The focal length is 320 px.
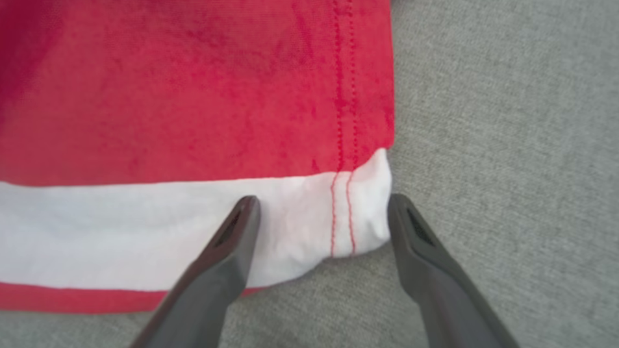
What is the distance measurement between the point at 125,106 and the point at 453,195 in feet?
0.41

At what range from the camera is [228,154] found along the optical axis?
0.12 meters

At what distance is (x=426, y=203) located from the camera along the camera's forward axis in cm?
10.7

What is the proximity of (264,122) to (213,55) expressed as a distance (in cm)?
3.4

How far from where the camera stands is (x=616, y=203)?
0.10 meters

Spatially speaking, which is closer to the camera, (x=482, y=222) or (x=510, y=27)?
(x=482, y=222)

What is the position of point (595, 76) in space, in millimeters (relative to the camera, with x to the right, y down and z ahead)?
(112, -38, 122)

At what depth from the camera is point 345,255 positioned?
0.10 m

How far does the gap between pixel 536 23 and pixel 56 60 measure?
198mm

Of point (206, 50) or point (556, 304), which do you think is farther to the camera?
point (206, 50)

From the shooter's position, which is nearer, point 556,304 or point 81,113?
point 556,304

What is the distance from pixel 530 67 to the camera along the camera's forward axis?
125 mm

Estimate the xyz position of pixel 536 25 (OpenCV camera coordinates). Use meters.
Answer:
(0.096, -0.063, 0.133)

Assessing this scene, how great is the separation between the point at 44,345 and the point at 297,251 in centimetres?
9.1

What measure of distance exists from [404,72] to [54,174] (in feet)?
0.46

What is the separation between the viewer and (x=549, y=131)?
114mm

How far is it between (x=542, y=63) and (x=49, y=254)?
0.20 m

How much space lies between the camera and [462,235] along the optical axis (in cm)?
10.3

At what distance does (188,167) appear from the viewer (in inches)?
4.62

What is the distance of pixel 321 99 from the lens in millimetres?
117

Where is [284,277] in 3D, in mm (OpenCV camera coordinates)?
(-8, 33, 100)
